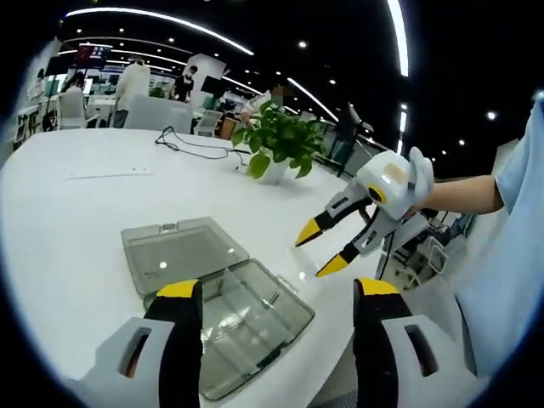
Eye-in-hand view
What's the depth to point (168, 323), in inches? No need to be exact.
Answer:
2 in
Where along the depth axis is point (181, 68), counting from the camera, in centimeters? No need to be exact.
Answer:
386 cm
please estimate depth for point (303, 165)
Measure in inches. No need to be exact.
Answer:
26 in
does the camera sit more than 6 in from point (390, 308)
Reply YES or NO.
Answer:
NO
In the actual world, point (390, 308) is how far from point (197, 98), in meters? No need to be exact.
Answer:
4.38 m
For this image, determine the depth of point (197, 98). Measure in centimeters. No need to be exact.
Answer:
325 cm
